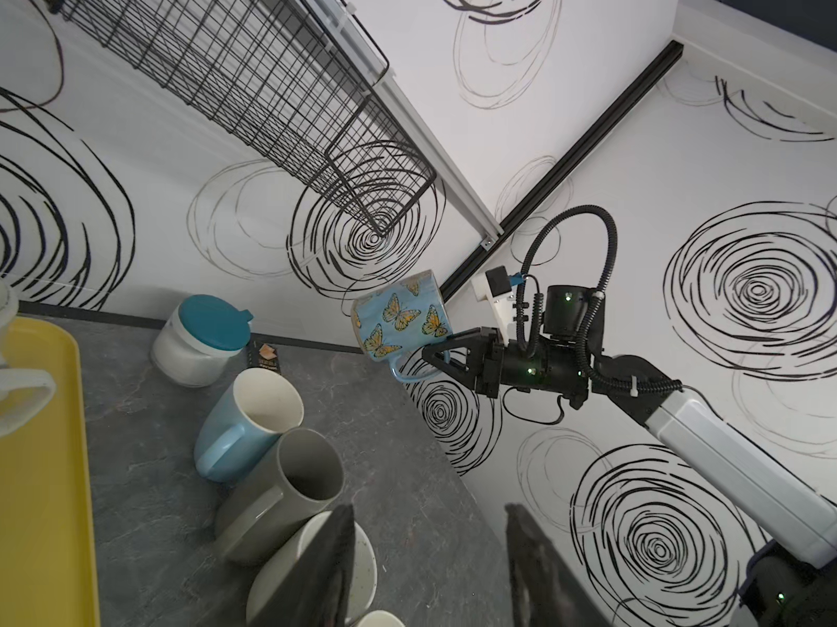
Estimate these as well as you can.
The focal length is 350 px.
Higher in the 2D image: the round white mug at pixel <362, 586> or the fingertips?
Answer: the fingertips
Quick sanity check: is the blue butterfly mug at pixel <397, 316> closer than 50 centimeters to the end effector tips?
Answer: yes
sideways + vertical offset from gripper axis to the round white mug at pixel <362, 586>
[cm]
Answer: 6.3 left, 27.9 down
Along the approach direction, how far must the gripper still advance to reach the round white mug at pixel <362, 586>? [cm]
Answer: 13.4
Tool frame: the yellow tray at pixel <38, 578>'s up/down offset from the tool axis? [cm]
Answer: 17.7 down
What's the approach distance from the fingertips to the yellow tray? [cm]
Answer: 8.7
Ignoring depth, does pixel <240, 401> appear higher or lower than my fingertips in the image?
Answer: higher
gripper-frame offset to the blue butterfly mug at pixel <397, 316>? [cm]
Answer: 3.5 left, 9.9 down, 31.9 forward
